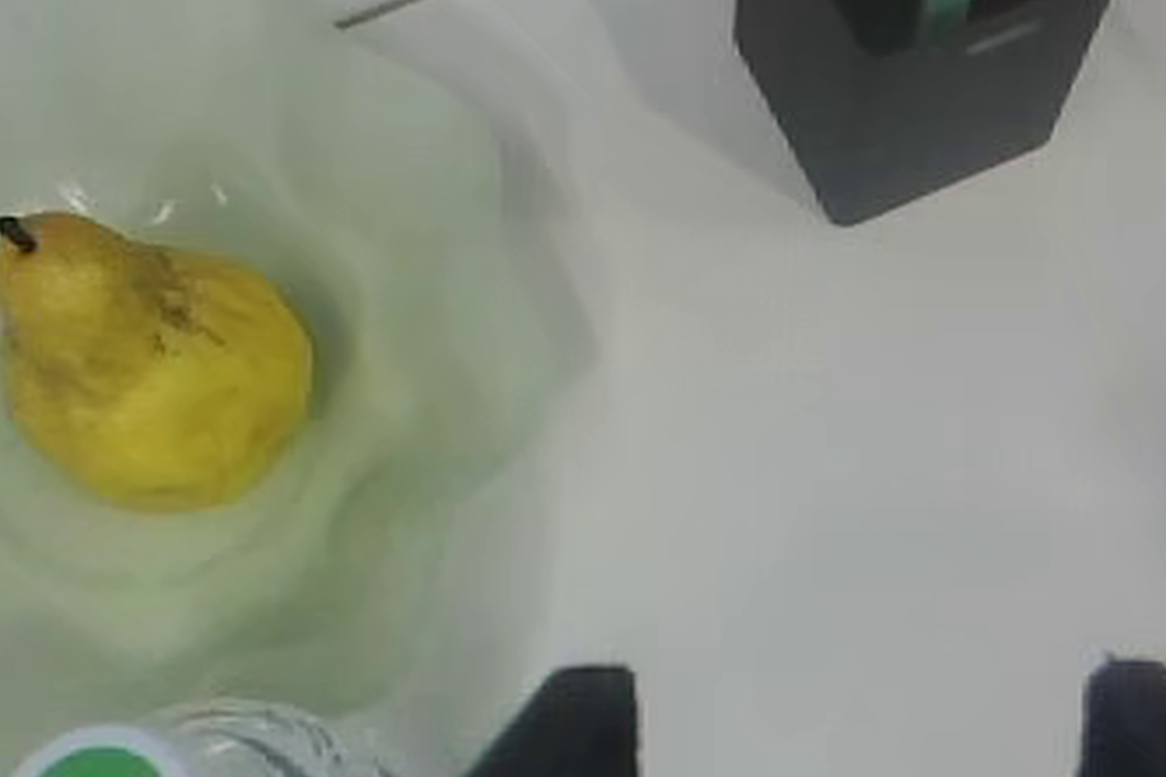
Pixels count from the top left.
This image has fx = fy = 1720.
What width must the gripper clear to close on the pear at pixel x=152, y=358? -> approx. 71mm
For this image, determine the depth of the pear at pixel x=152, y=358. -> approx. 403mm
